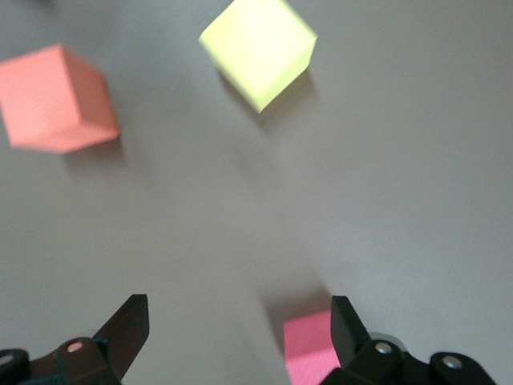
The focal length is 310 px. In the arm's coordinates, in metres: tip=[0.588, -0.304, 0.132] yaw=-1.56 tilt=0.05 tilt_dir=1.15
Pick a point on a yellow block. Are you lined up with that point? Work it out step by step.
Yellow block: pixel (258, 49)
Spot straight below the gripper: (254, 250)
Offset right in the picture ≈ 0.011 m
Offset up in the picture ≈ 0.164 m
Picture right, in the arm's axes = (cos(yaw), sin(yaw)) = (cos(-1.56), sin(-1.56)) = (0.011, -1.000)
Picture up, in the arm's axes = (-sin(yaw), cos(yaw)) = (1.000, 0.011)
Move = offset right × picture right + offset up × picture up = 0.011 × (0.011, -1.000) + 0.164 × (1.000, 0.011) = (0.164, -0.009) m
Goal = tip + move = (0.588, -0.304) + (0.164, -0.009) = (0.752, -0.313) m
Length of the move = √(0.164² + (-0.009)²) = 0.164 m
Lined up (within 0.02 m)? 0.164 ≥ 0.02, so no
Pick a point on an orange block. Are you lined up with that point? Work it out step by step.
Orange block: pixel (56, 100)
Spot straight below the gripper: (254, 250)
Offset right in the picture ≈ -0.146 m
Offset up in the picture ≈ 0.134 m
Picture right, in the arm's axes = (cos(yaw), sin(yaw)) = (cos(-1.56), sin(-1.56)) = (0.011, -1.000)
Picture up, in the arm's axes = (-sin(yaw), cos(yaw)) = (1.000, 0.011)
Move = offset right × picture right + offset up × picture up = -0.146 × (0.011, -1.000) + 0.134 × (1.000, 0.011) = (0.132, 0.147) m
Goal = tip + move = (0.588, -0.304) + (0.132, 0.147) = (0.720, -0.157) m
Length of the move = √(0.132² + 0.147²) = 0.198 m
Lined up (within 0.02 m)? 0.198 ≥ 0.02, so no
